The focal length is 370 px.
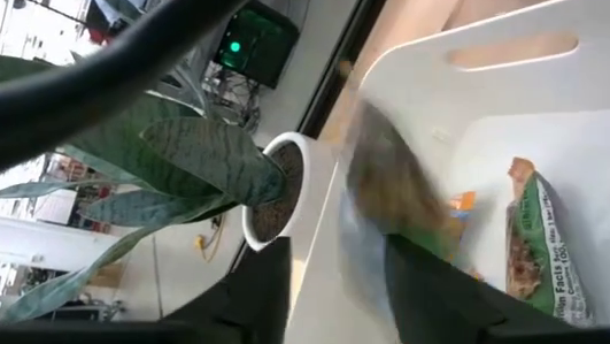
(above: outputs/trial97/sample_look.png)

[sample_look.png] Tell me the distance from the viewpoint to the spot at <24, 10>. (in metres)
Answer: 3.13
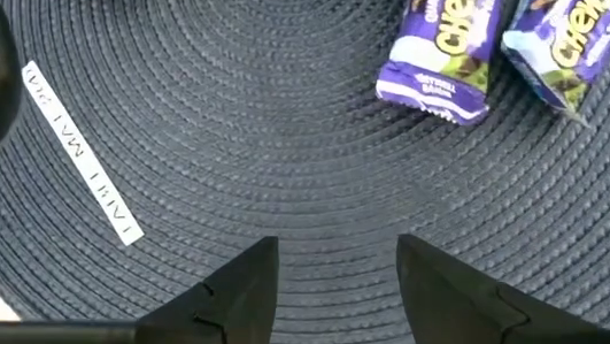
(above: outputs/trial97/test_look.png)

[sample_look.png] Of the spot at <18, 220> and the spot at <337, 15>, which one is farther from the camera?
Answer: spot at <18, 220>
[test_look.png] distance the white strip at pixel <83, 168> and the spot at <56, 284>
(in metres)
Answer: 0.05
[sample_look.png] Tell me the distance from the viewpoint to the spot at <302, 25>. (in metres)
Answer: 2.83
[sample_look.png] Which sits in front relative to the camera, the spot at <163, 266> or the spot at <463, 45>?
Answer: spot at <463, 45>
